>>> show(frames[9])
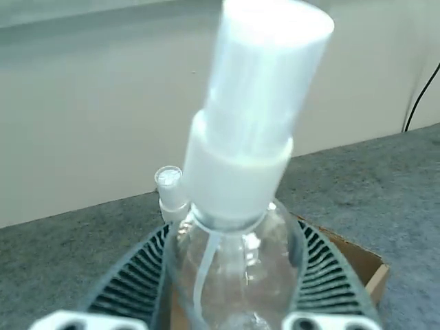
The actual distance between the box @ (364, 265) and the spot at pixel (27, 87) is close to 382 millimeters.
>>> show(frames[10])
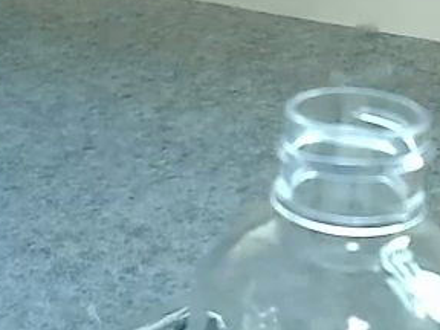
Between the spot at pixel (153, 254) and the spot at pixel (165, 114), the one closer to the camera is the spot at pixel (153, 254).
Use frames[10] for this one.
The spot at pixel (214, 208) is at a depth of 338 millimeters.
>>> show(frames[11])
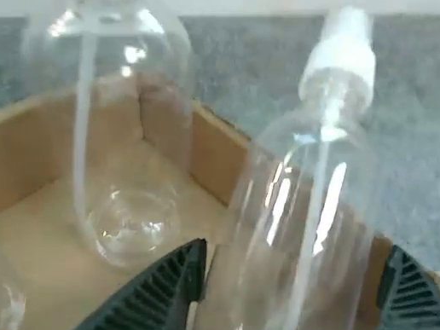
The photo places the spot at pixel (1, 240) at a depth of 149 millimeters.
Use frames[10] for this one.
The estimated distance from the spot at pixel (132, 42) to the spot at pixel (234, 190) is 208 millimeters.
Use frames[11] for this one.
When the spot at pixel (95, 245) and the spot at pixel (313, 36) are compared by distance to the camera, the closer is the spot at pixel (95, 245).
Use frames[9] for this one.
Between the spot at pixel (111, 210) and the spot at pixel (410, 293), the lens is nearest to the spot at pixel (410, 293).
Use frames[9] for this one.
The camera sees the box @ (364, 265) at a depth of 254 millimeters.
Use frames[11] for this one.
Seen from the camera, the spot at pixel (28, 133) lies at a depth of 151 millimeters.
